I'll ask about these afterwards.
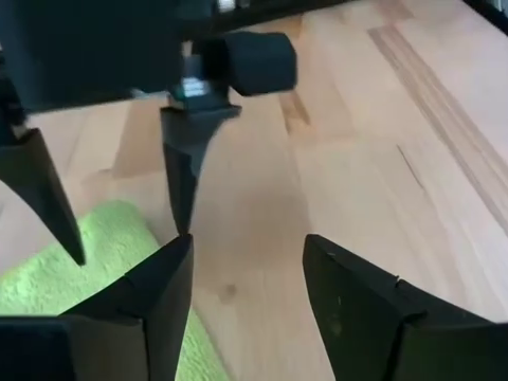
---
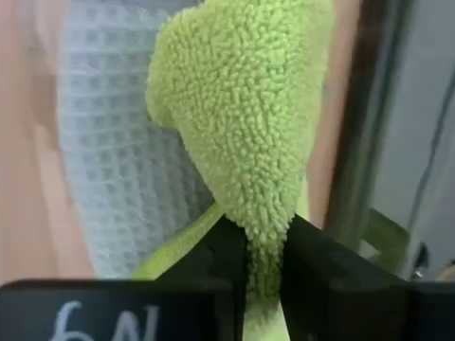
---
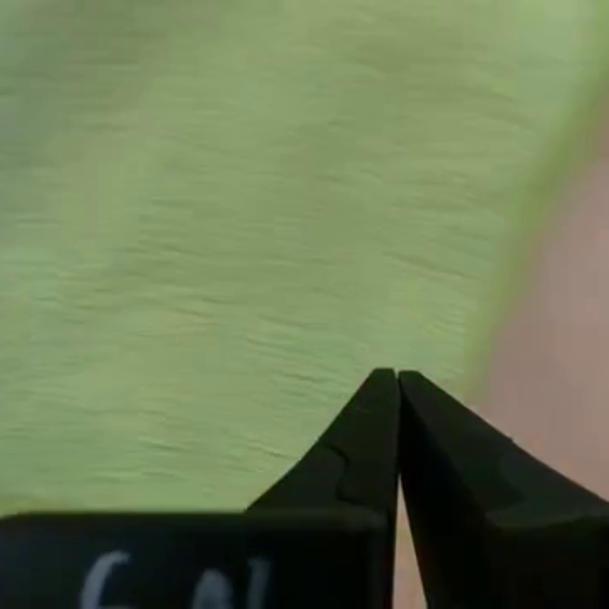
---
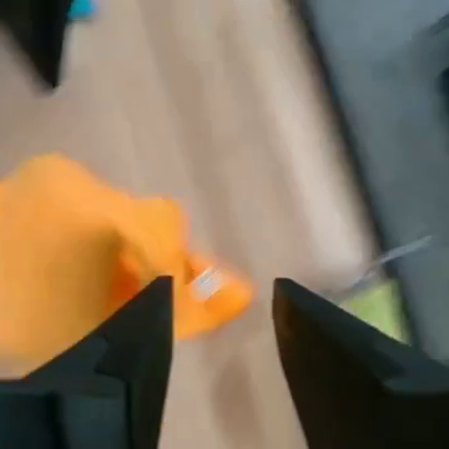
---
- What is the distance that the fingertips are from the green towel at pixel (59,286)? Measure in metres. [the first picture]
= 0.156
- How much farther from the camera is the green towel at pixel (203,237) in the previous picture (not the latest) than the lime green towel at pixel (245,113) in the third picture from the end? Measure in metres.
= 0.051
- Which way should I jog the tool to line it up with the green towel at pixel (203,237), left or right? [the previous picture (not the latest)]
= left
